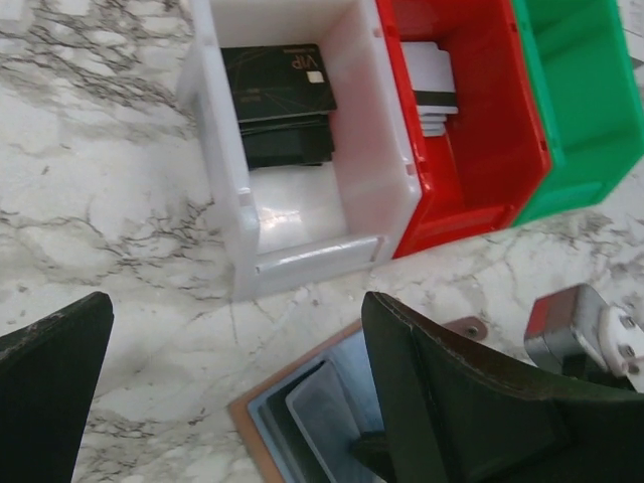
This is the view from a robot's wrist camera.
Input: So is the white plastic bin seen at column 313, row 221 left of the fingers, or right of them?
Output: right
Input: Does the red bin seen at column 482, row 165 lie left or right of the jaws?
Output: right
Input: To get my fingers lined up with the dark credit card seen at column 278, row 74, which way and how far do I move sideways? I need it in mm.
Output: right: 22 mm
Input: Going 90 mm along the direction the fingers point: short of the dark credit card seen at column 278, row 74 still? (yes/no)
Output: yes
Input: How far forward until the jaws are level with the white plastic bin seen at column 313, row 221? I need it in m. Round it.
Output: around 0.14 m
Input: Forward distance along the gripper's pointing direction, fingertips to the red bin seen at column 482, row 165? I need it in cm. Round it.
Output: around 20 cm
